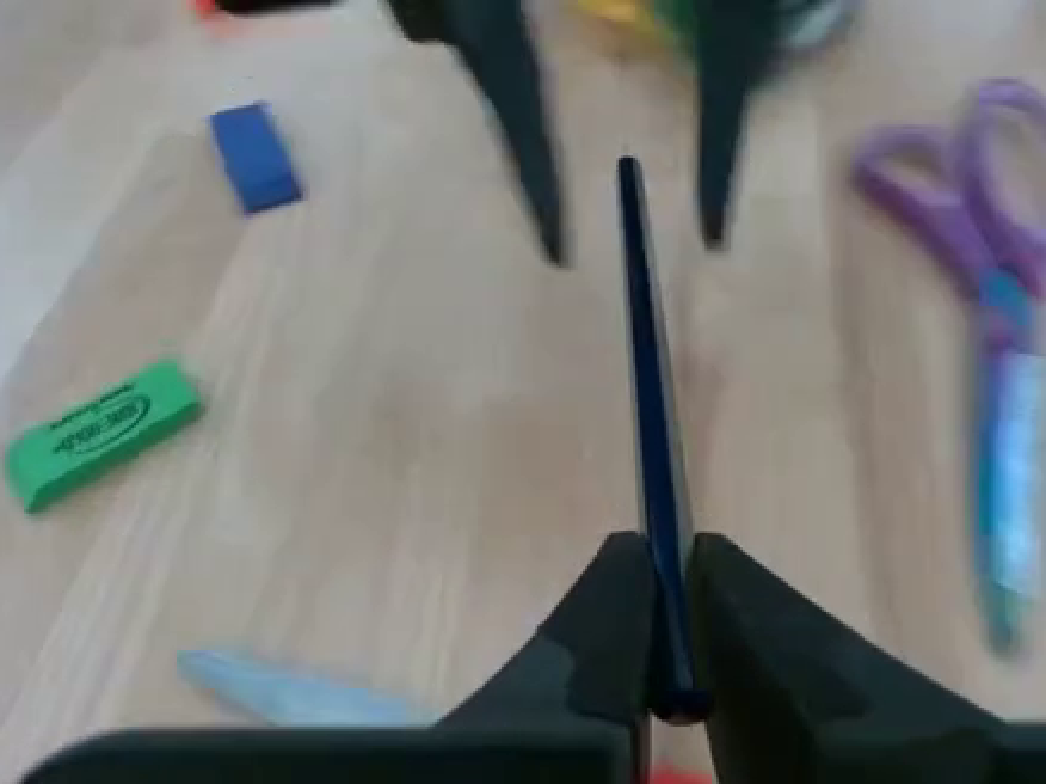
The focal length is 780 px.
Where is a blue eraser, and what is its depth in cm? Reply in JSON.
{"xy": [254, 156], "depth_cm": 26.0}
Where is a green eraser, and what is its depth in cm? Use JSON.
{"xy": [144, 409], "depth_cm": 20.1}
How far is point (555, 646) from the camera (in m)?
0.072
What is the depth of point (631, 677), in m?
0.067
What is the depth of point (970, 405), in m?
0.210
